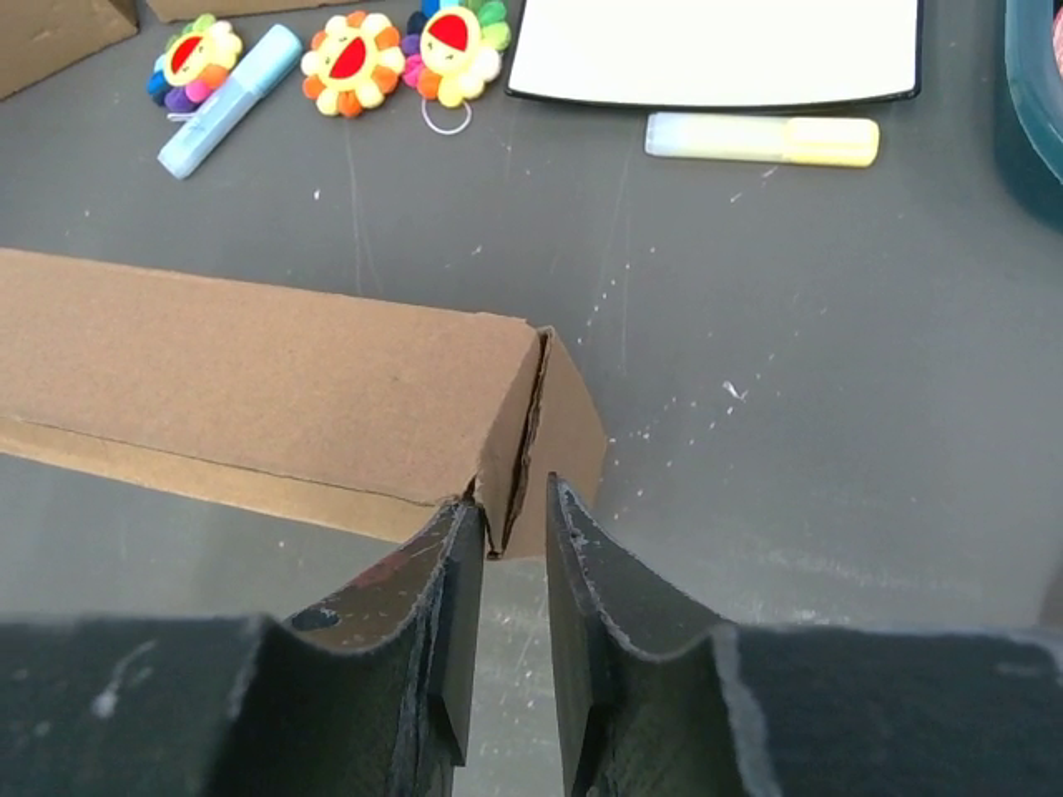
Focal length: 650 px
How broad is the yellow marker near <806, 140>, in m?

0.022 m

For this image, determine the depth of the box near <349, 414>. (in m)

0.164 m

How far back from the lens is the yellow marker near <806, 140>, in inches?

13.1 in

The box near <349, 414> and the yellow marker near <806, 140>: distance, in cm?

28.7 cm

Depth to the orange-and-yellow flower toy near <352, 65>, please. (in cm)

39.0 cm

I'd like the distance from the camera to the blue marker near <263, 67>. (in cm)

40.7 cm

